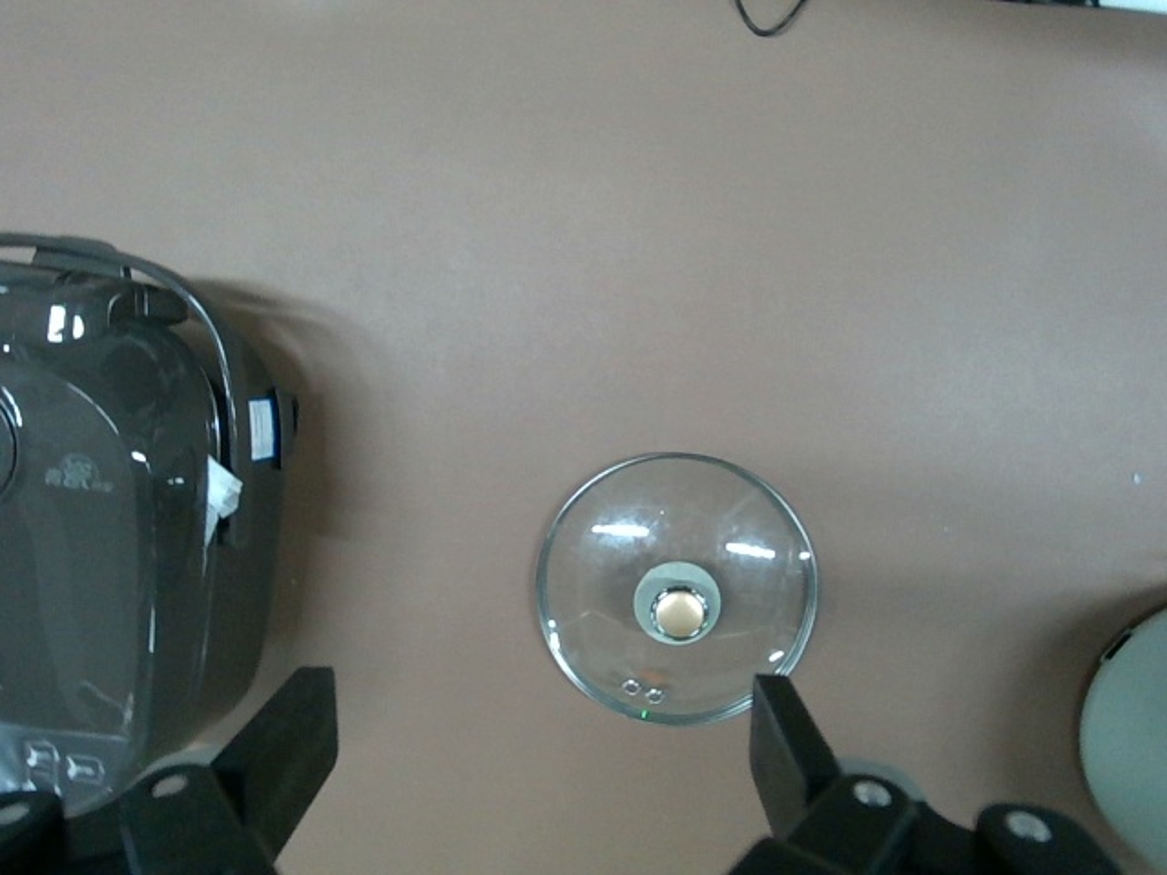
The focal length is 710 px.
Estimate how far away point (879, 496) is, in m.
0.599
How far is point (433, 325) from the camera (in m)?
0.608
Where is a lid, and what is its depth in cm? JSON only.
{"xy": [679, 573], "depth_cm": 57.7}
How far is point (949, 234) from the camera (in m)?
0.577
